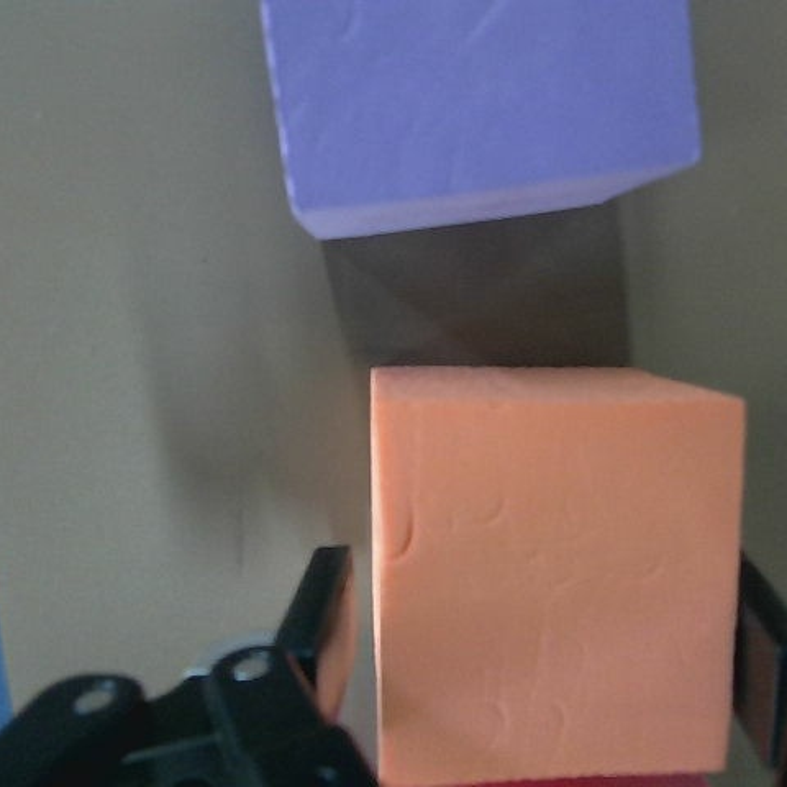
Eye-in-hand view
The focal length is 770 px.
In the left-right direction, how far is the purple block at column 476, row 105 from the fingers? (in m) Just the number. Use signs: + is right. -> -0.010
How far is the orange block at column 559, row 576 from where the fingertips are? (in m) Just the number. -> 0.041
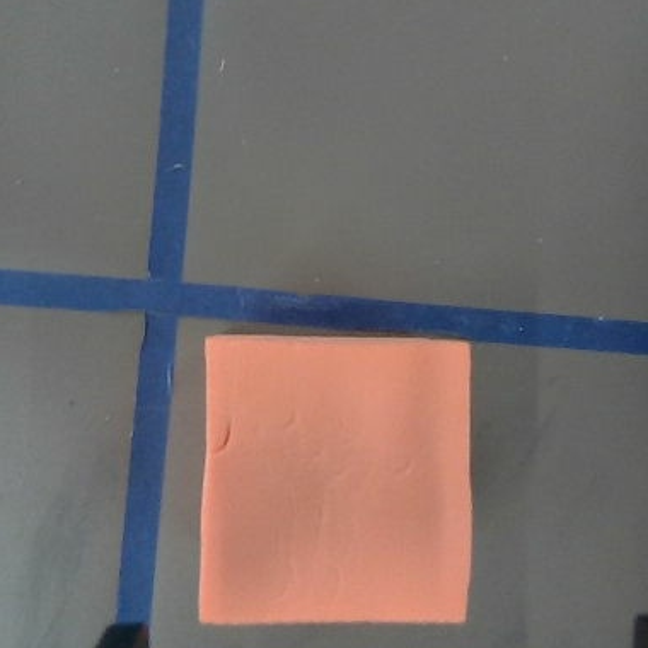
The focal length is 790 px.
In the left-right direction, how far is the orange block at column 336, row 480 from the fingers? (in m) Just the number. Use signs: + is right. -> -0.010
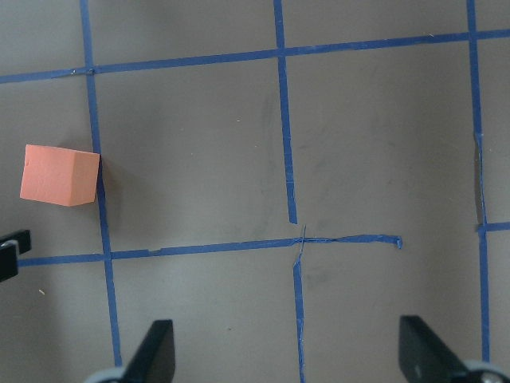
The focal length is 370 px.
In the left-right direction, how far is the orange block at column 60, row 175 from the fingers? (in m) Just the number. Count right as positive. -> -0.233
